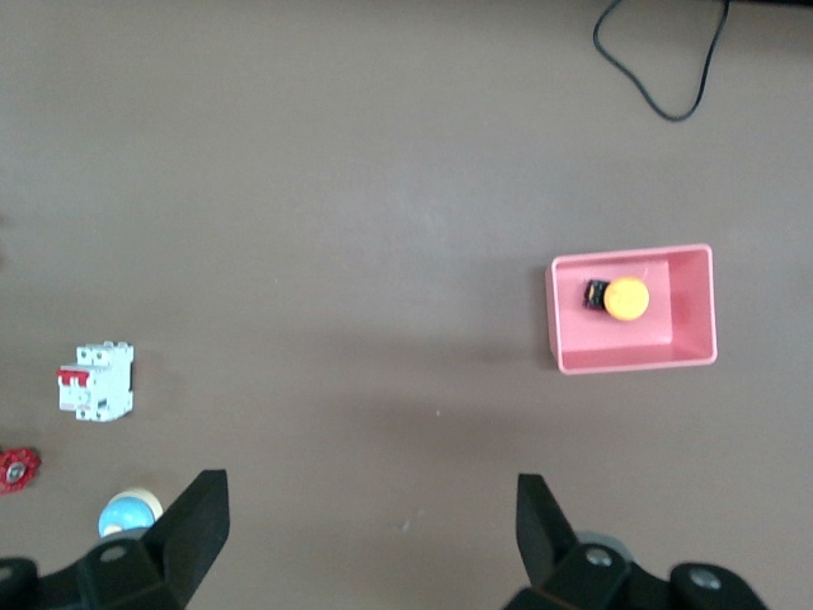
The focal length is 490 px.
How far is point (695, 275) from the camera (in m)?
0.47
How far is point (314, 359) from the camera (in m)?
0.55
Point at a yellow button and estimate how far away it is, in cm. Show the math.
Position in the image: (625, 295)
Endpoints: (604, 299), (648, 299)
Span in pixels = 648 − 604 = 44 px
Actual span ≈ 3.9 cm
Depth = focal length × actual span / span in pixels = 490 × 3.9 / 44 = 43.4 cm
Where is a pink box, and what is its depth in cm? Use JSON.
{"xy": [676, 333], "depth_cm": 51.1}
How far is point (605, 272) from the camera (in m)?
0.52
